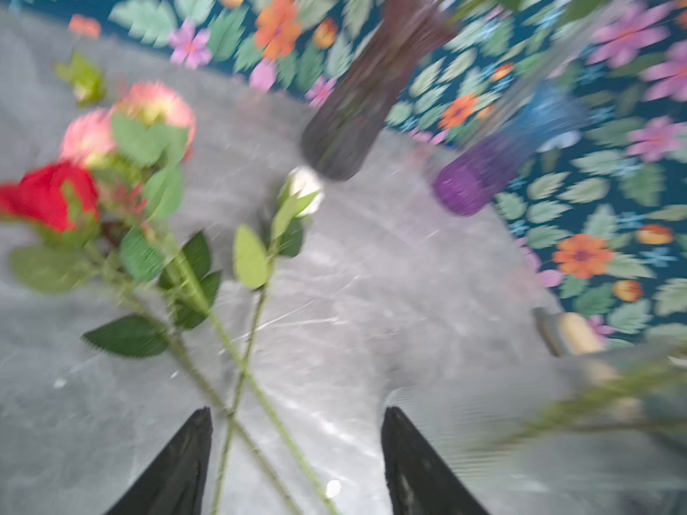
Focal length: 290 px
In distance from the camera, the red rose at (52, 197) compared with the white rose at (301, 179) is closer.
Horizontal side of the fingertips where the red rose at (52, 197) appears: left
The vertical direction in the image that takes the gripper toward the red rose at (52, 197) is up.
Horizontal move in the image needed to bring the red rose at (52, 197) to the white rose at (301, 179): right.
